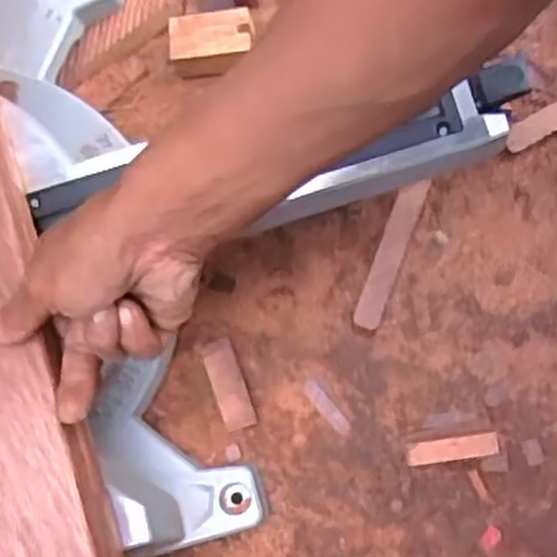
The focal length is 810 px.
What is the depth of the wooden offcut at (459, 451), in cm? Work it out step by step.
Endpoints: (406, 457), (500, 443)
Actual span ≈ 6.7 cm
Apparent span = √((500 - 406)² + (457 - 443)²) = 95 px
Depth = focal length · actual span / apparent span = 810 · 6.7 / 95 = 57.1 cm
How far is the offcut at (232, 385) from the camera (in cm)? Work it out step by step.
Endpoints: (214, 340), (243, 430)
Actual span ≈ 6.6 cm
Apparent span = √((243 - 214)² + (430 - 340)²) = 95 px
Depth = focal length · actual span / apparent span = 810 · 6.6 / 95 = 56.3 cm
